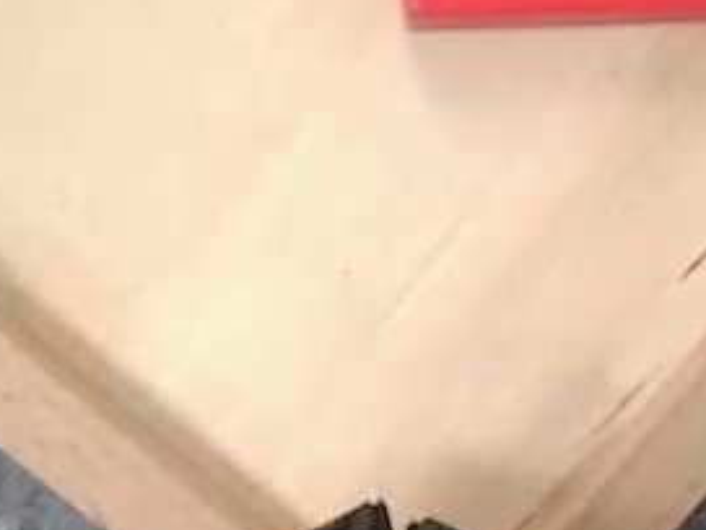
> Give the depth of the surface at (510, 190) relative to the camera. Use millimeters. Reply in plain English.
The z-distance from the camera to the surface at (510, 190) is 134 mm.
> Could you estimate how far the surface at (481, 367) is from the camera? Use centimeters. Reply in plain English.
The range from the camera to the surface at (481, 367) is 13.5 cm.
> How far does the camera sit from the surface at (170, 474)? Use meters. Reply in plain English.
The surface at (170, 474) lies at roughly 0.129 m from the camera.
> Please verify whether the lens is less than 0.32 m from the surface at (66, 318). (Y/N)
Y
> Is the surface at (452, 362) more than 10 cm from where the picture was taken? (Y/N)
Y
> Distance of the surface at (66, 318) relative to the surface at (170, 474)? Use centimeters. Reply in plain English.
Between the surface at (170, 474) and the surface at (66, 318), the distance is 2.1 cm.
